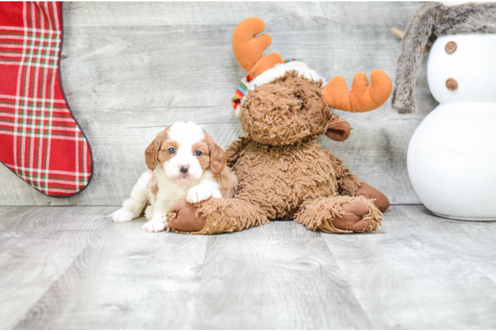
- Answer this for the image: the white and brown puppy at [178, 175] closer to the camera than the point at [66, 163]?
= yes
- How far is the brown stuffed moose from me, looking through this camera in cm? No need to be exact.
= 113
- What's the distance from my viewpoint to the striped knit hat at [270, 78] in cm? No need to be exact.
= 112
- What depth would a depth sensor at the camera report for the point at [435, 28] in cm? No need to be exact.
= 112
